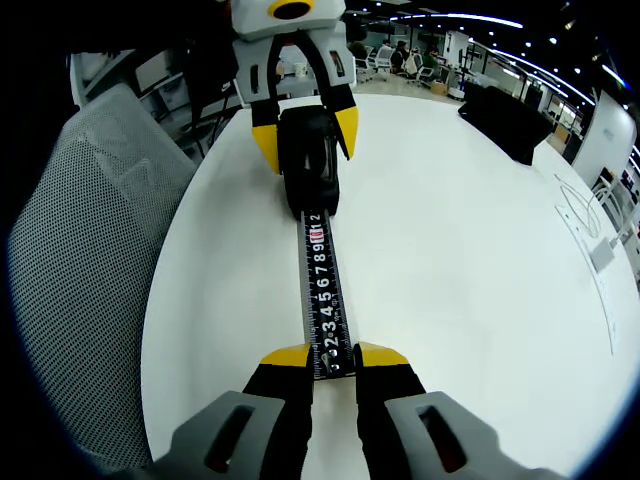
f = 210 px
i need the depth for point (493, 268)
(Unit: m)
0.150 m

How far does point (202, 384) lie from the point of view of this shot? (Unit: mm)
106 mm

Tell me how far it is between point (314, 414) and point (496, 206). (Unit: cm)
27.9 cm

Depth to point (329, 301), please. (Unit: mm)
136 mm

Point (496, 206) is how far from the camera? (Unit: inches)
7.7 in

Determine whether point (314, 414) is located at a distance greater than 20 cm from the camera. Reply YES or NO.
NO

